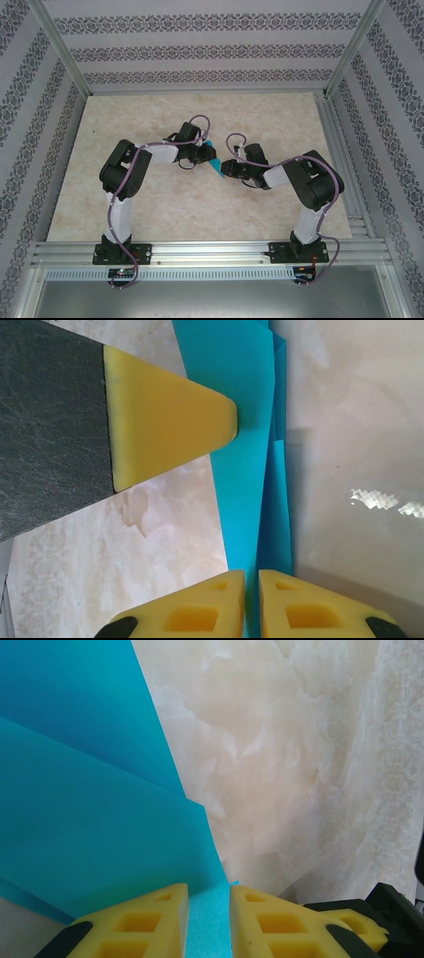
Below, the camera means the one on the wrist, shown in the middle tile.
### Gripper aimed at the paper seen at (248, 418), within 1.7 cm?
No.

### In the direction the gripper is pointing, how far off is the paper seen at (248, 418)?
Approximately 4.0 cm.

